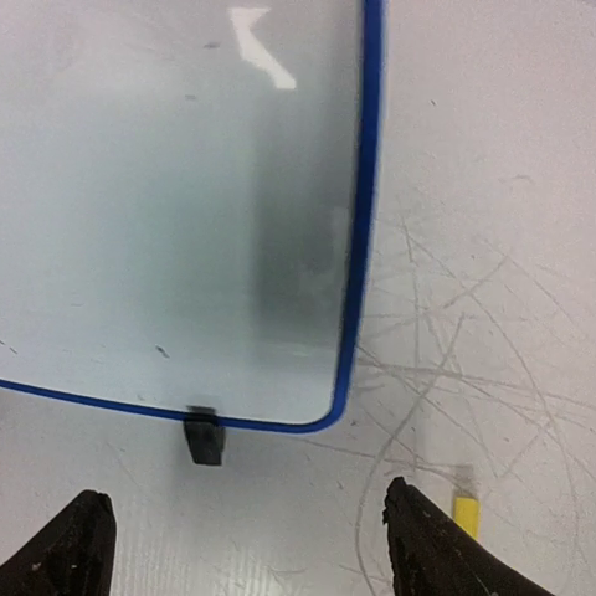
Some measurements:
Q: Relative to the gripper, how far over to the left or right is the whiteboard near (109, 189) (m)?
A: left 0.045 m
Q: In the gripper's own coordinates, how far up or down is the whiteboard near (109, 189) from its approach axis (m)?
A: up 0.062 m
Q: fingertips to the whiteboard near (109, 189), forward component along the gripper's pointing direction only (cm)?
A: 6.7 cm
